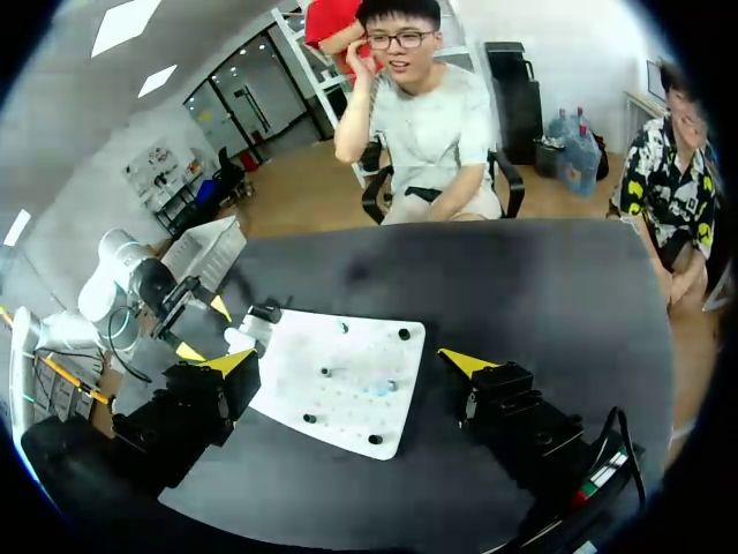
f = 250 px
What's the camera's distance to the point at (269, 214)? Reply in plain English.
Depth: 2496mm.
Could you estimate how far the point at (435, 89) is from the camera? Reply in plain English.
508mm.
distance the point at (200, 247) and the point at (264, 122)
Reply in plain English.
My estimate is 3923mm.
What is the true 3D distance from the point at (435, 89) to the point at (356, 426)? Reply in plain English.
Approximately 749mm.
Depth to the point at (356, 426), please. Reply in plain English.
Estimated at 218mm.
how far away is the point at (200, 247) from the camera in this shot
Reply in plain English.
Roughly 721mm from the viewpoint.
